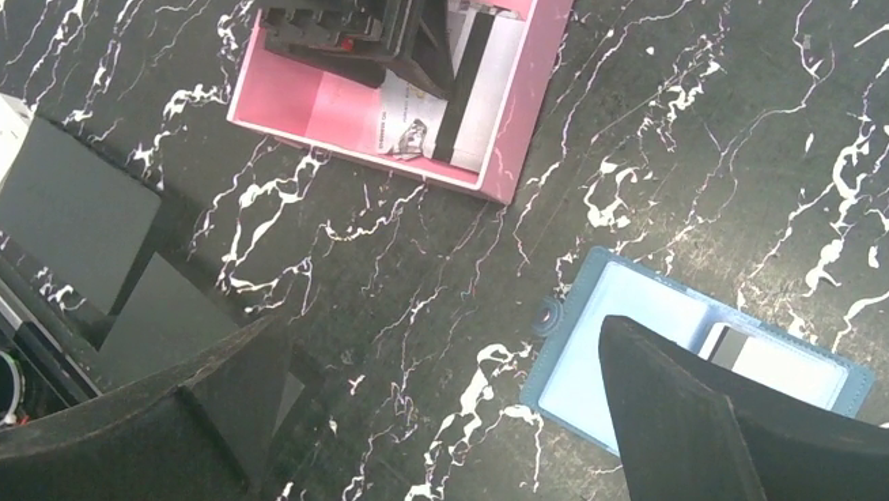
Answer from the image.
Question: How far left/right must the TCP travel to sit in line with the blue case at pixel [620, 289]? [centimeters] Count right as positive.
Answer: +10.0

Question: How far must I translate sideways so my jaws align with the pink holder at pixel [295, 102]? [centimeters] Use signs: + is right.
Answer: -10.1

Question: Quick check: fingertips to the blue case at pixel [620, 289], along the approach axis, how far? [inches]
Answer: 4.6

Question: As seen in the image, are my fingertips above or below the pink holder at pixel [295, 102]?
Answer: below

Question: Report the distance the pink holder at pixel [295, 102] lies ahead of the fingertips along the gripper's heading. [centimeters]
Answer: 25.6

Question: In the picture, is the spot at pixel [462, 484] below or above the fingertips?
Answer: below

